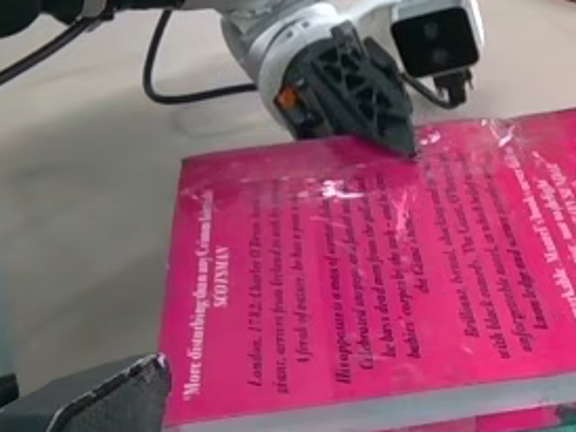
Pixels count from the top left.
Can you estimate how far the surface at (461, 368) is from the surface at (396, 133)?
roughly 14.4 cm
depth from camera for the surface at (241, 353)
roughly 28.4 cm
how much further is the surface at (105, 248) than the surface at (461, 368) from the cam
roughly 17.5 cm
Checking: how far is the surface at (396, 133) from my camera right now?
roughly 37.8 cm
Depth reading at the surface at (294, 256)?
roughly 32.3 cm
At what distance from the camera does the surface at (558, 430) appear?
roughly 27.5 cm
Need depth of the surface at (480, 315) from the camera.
roughly 28.2 cm
